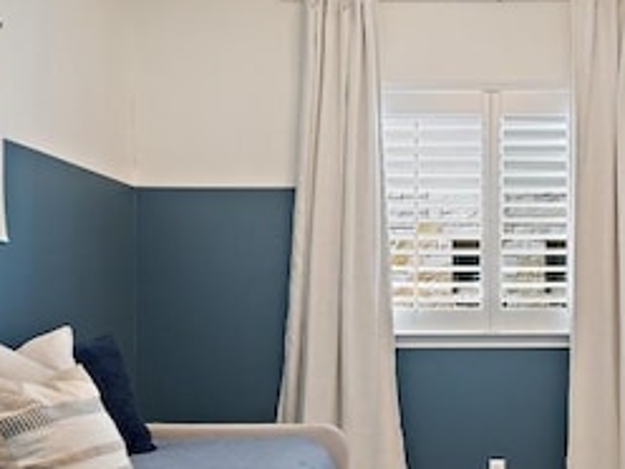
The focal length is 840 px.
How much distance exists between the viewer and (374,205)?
149 inches

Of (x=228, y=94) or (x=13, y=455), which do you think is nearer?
(x=13, y=455)

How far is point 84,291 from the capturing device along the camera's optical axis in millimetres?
3574

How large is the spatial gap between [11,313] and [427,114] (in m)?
1.97

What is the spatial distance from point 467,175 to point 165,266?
1.47m

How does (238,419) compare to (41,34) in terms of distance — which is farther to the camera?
(238,419)

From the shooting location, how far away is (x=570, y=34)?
3787mm

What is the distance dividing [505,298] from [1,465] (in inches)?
92.4

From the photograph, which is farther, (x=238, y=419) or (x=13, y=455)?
(x=238, y=419)

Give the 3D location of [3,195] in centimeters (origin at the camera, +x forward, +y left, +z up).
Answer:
(297, 98, 11)

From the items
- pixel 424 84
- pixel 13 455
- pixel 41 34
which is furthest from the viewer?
pixel 424 84

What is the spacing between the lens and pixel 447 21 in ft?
12.9

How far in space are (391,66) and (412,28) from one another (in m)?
0.20

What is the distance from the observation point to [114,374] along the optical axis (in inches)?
120

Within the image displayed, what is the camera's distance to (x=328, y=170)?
12.5ft

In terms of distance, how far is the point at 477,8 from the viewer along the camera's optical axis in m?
3.91

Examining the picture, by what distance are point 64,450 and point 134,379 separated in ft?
6.05

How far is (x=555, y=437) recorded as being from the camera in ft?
12.2

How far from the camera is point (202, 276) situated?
13.3ft

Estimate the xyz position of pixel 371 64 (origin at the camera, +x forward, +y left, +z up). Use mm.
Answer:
(3837, -281, 752)

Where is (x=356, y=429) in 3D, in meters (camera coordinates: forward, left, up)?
(3.67, -0.20, -0.86)

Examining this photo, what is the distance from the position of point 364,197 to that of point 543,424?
133 cm

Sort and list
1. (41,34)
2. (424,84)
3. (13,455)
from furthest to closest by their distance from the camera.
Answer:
1. (424,84)
2. (41,34)
3. (13,455)
